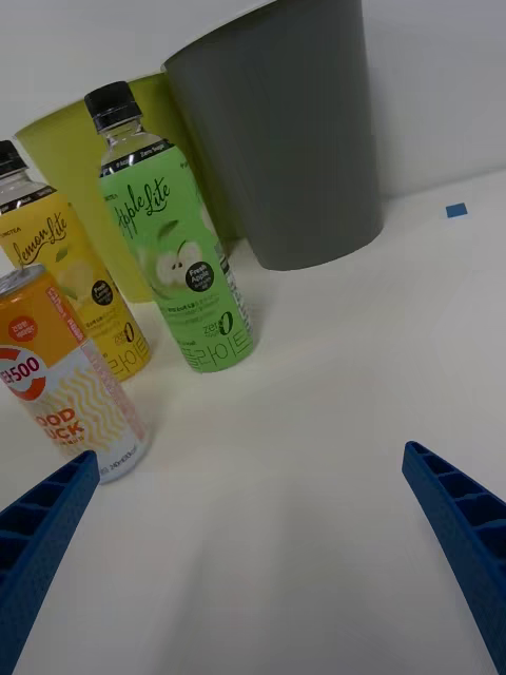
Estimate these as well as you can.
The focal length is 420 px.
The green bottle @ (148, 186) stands 20.0 cm high.
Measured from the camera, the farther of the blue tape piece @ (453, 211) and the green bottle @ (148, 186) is the blue tape piece.
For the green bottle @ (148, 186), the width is 5.9 cm.
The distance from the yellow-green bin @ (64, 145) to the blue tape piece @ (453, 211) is 41.6 cm.
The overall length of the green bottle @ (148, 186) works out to 20.4 cm.
